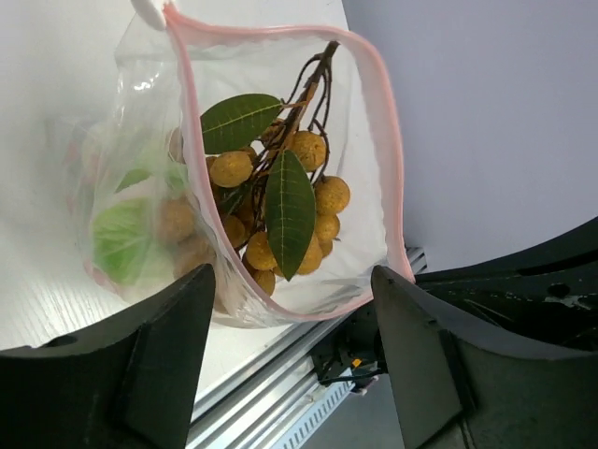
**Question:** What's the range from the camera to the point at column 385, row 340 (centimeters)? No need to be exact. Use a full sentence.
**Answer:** Relative to the camera, the point at column 385, row 340 sits at a depth of 13 cm.

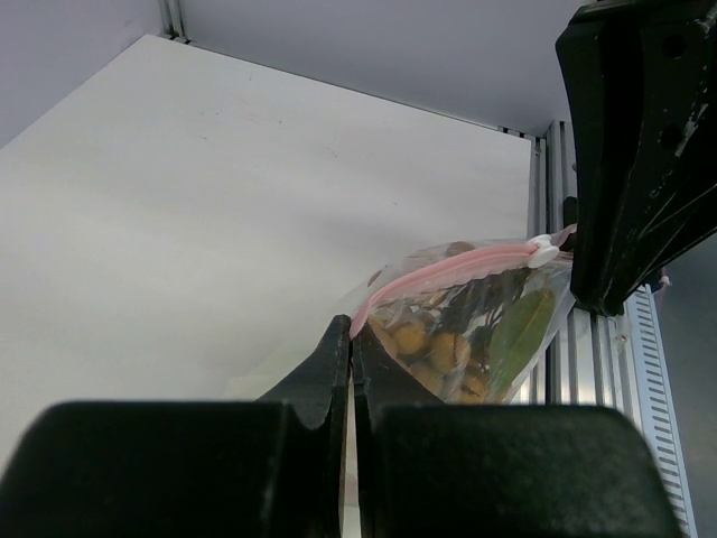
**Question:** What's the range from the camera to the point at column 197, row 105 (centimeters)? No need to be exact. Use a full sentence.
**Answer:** Relative to the camera, the point at column 197, row 105 sits at a depth of 67 cm.

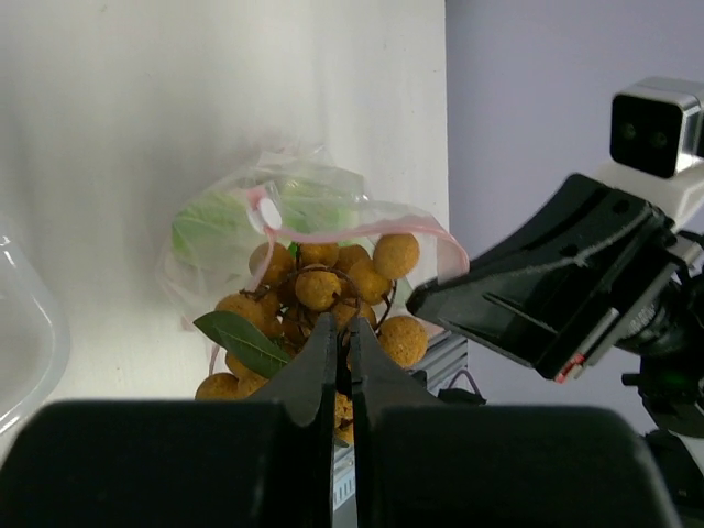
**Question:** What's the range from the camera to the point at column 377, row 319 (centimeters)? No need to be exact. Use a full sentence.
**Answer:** Relative to the camera, the point at column 377, row 319 sits at a depth of 21 cm.

